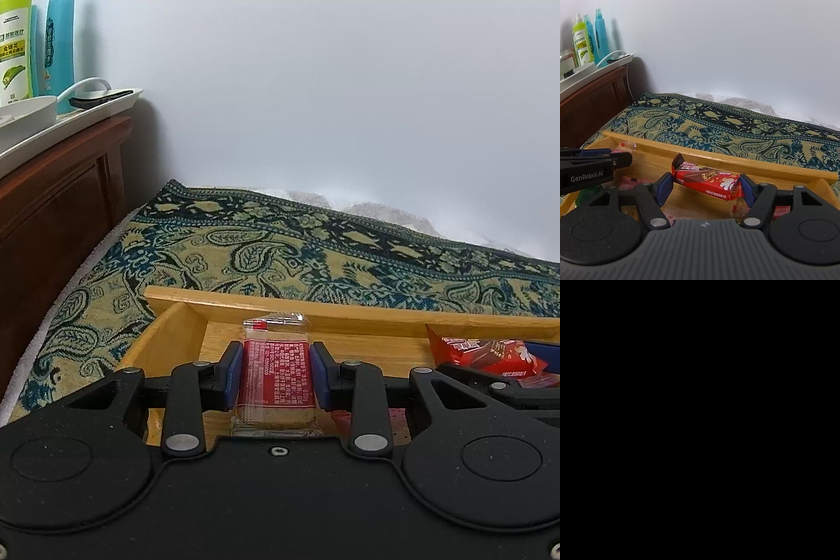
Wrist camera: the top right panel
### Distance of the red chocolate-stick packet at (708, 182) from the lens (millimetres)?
It's roughly 130 mm from the lens.

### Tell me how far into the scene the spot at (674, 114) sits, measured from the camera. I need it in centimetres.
33.0 cm from the camera.

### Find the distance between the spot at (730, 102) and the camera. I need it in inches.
That's 14.8 in.

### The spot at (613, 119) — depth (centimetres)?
Its depth is about 37.4 cm.

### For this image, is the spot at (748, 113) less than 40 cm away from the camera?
Yes

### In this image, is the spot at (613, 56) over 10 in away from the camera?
Yes

